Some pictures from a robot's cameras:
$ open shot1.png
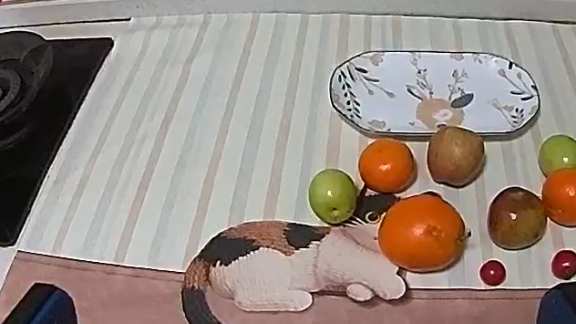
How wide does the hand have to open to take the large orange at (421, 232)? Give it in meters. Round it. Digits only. 0.08
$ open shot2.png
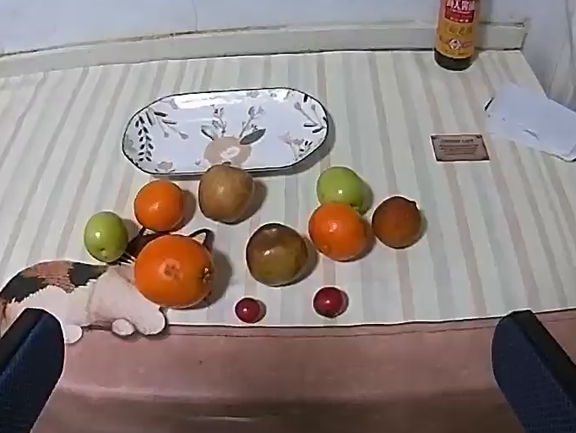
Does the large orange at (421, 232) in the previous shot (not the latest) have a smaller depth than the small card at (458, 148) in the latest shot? yep
